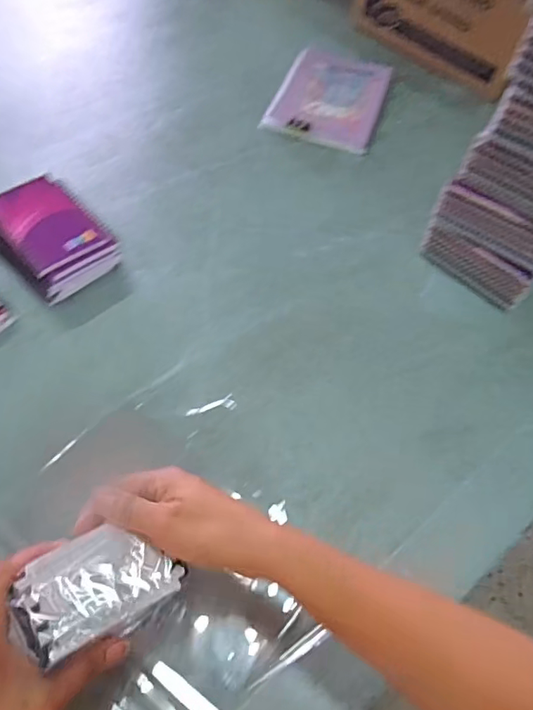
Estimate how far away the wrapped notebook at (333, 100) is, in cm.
82.7
